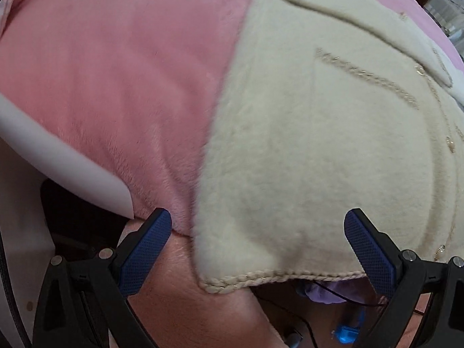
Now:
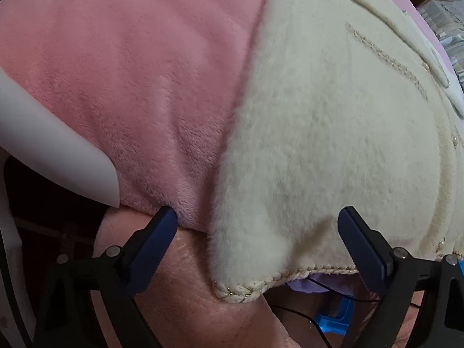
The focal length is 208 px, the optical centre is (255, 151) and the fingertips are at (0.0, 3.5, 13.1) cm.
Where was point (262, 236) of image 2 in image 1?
[231, 240]
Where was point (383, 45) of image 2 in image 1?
[361, 60]
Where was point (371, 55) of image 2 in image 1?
[341, 75]
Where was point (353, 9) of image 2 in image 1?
[331, 28]
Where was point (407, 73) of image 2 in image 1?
[387, 84]
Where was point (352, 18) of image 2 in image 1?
[326, 39]
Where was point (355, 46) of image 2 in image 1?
[322, 70]
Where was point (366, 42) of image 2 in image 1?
[338, 62]
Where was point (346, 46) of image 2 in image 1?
[310, 73]
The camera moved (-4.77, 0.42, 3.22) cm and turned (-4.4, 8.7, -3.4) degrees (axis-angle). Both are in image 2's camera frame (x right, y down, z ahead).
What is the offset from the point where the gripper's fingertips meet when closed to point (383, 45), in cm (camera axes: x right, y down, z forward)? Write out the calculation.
Same point in image 1: (361, 60)
Lens distortion: too large to triangulate
Depth by eye ≈ 18.5 cm
Right of the camera ≈ 14.9 cm
Down from the camera ≈ -12.4 cm
Offset = (right, down, depth) − fingertips = (14.9, -12.4, 18.5) − (0.0, 3.5, 13.1) = (14.9, -15.9, 5.4) cm
Between the fingers? no
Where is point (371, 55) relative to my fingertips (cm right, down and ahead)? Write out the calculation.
Same point in image 1: (341, 75)
Lens distortion: too large to triangulate
Depth by eye ≈ 16.0 cm
Right of the camera ≈ 11.0 cm
Down from the camera ≈ -9.1 cm
Offset = (right, down, depth) − fingertips = (11.0, -9.1, 16.0) − (0.0, 3.5, 13.1) = (11.0, -12.6, 2.9) cm
Between the fingers? no
